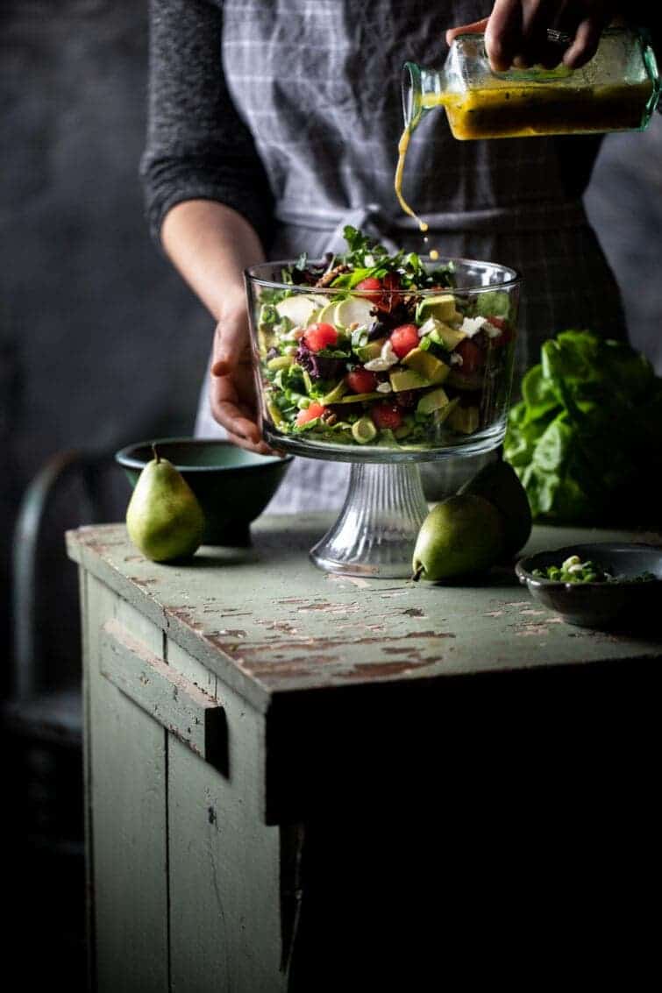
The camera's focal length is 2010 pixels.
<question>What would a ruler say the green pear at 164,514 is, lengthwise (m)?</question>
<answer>approximately 0.09 meters</answer>
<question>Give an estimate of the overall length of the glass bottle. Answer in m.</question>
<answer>approximately 0.19 meters</answer>
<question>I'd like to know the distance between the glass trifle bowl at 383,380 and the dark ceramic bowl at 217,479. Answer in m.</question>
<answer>approximately 0.22 meters</answer>
